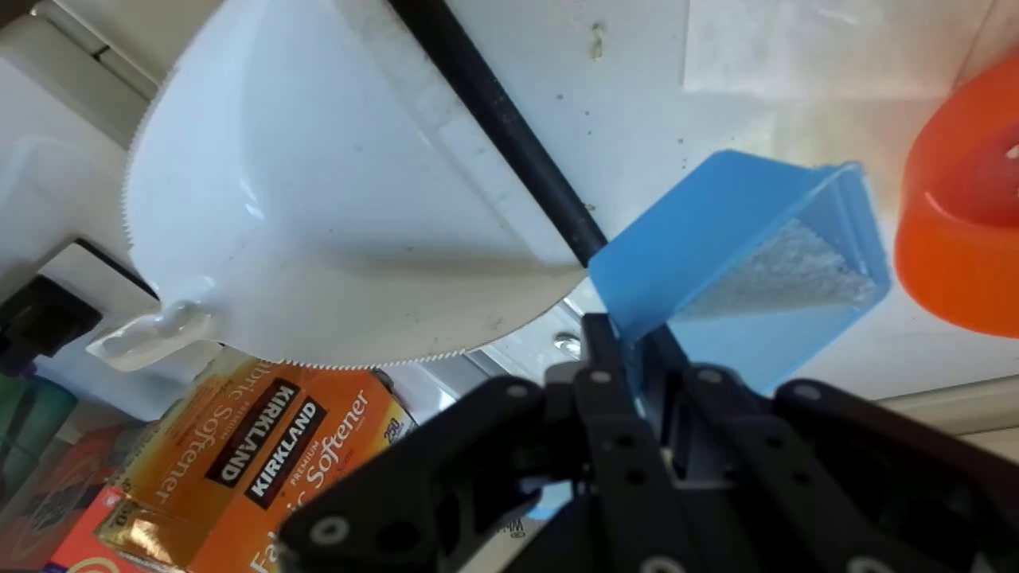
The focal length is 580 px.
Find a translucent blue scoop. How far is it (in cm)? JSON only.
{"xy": [676, 230], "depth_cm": 16.5}
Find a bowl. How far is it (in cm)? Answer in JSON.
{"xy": [962, 270], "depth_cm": 24.6}
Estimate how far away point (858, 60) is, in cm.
21.7
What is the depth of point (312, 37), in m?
0.262
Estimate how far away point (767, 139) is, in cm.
24.9
